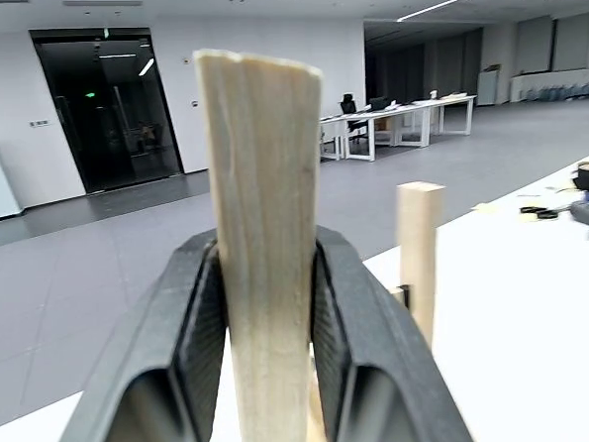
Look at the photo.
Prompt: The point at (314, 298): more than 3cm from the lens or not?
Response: Yes

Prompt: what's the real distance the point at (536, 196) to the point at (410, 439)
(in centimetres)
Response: 78.7

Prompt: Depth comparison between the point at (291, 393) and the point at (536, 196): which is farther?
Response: point at (536, 196)

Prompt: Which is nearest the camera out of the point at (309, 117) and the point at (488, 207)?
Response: point at (309, 117)

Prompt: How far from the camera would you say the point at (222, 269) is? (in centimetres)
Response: 7.5

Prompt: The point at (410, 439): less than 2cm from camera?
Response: No

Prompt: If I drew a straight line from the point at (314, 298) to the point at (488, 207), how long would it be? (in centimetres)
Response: 68.4

